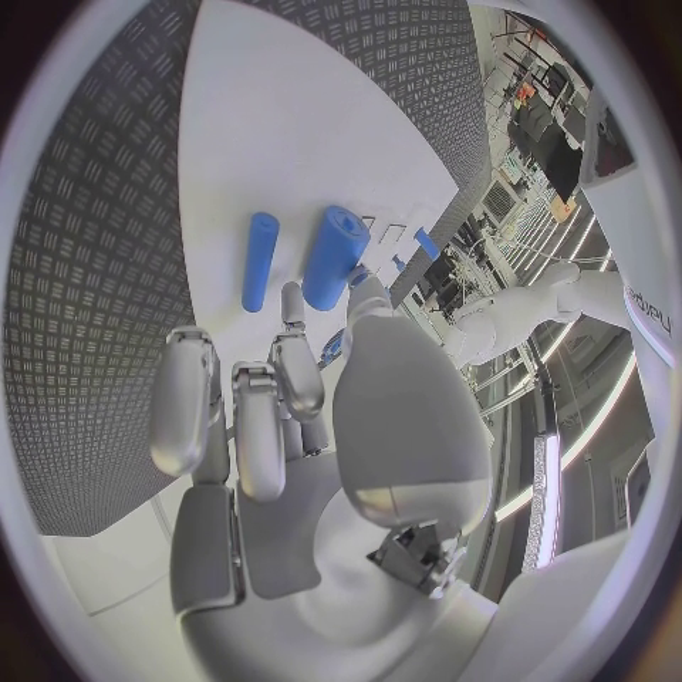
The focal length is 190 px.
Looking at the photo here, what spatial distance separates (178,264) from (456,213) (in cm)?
52.6

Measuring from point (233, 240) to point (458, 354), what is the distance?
0.392 m

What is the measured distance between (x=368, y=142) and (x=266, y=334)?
15.4 cm

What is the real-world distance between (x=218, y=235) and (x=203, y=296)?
0.107ft

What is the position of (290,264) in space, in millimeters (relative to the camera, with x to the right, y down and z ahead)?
(-33, -45, 135)

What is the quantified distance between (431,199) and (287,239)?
8.39 inches

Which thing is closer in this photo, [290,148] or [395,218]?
[290,148]

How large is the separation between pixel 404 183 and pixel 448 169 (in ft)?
0.364

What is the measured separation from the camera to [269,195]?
8.3 centimetres

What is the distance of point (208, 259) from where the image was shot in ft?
0.268

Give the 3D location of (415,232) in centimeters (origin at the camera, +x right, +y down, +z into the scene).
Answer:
(12.2, -13.2, 25.8)

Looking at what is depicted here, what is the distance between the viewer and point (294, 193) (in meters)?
0.093

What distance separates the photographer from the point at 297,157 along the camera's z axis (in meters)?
0.077

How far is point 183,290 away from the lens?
0.279ft

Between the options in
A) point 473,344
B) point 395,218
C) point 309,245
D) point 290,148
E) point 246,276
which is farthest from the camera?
point 473,344

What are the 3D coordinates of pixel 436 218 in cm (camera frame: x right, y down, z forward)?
(17.8, -17.1, 28.0)

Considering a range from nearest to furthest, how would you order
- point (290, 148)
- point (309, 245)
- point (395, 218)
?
point (290, 148)
point (309, 245)
point (395, 218)

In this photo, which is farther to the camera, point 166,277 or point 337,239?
point 337,239

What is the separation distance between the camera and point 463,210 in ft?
1.329

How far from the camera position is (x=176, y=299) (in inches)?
3.33

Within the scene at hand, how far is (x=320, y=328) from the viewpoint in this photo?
0.284 meters

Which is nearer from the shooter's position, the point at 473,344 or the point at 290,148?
the point at 290,148

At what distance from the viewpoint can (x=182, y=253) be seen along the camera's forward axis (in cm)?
7.2
